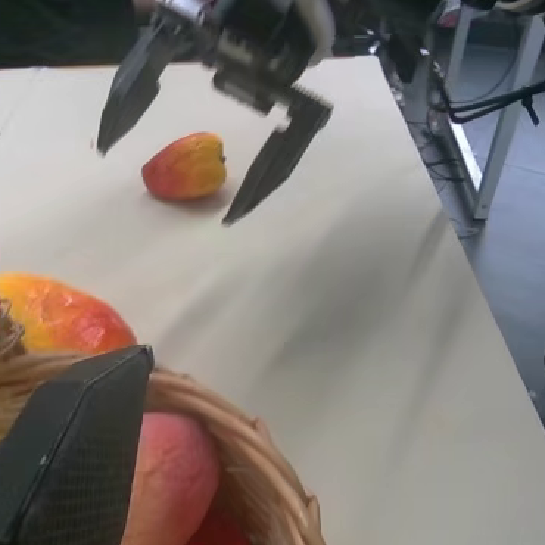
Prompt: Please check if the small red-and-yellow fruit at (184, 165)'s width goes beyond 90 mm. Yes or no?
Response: No

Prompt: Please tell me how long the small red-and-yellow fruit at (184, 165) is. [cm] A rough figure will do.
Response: Roughly 7 cm at its longest.

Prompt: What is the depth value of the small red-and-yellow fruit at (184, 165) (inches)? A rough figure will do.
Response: The depth is 18 in.

